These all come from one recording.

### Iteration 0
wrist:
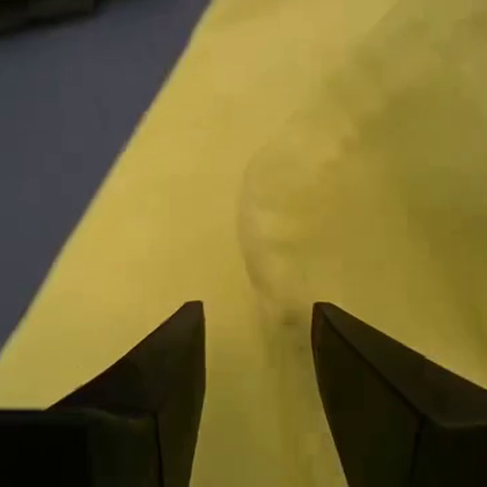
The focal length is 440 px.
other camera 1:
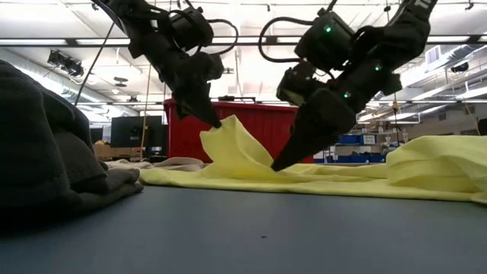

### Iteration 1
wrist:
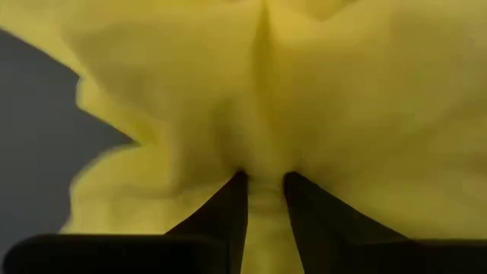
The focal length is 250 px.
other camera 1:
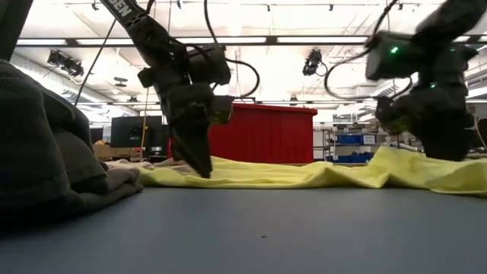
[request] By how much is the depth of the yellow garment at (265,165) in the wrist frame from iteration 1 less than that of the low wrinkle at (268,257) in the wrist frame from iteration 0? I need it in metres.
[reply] 0.032 m.
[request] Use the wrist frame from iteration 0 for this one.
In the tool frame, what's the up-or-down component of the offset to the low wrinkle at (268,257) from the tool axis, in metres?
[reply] Up: 0.003 m.
